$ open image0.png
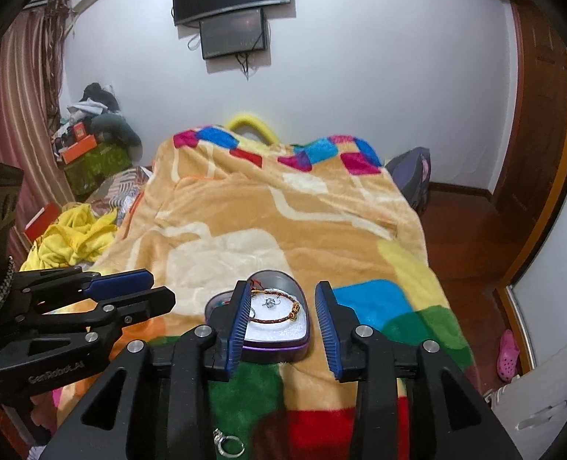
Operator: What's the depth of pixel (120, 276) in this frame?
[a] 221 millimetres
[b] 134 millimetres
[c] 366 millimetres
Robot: [b] 134 millimetres
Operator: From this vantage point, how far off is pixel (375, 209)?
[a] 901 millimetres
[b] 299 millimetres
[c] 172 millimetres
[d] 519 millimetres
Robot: [d] 519 millimetres
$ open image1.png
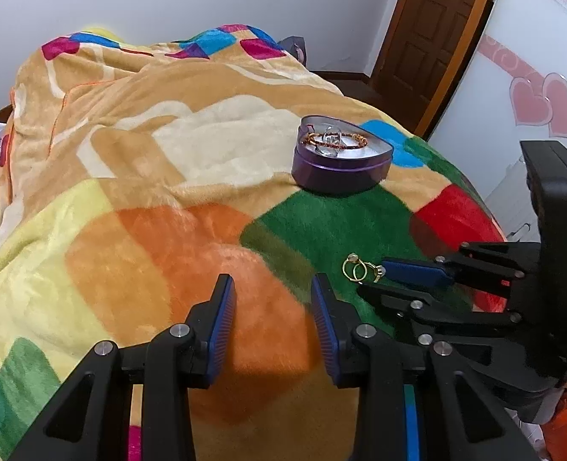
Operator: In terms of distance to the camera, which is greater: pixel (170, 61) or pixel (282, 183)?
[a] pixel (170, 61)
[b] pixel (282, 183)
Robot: [a] pixel (170, 61)
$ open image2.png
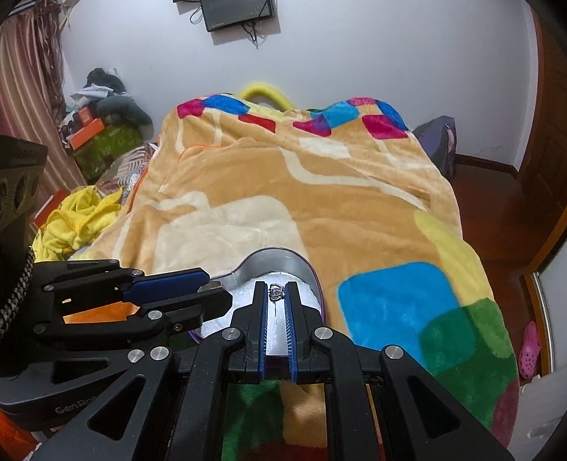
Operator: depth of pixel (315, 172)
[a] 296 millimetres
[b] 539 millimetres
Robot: [a] 296 millimetres
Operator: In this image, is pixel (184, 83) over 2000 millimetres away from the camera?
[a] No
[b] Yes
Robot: [a] No
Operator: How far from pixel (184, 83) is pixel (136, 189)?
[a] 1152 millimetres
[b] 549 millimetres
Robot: [a] 1152 millimetres
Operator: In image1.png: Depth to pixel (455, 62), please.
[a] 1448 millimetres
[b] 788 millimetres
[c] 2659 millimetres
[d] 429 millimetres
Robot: [b] 788 millimetres
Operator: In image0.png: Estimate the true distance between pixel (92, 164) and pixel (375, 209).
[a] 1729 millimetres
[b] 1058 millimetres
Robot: [a] 1729 millimetres
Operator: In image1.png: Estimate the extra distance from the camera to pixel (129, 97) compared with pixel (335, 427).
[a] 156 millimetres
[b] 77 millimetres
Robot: [a] 156 millimetres
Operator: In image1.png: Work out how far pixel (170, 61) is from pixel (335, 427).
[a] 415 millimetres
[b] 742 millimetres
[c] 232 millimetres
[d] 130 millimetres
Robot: [b] 742 millimetres
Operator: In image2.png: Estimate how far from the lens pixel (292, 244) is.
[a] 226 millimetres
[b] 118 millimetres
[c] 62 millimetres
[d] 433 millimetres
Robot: [a] 226 millimetres
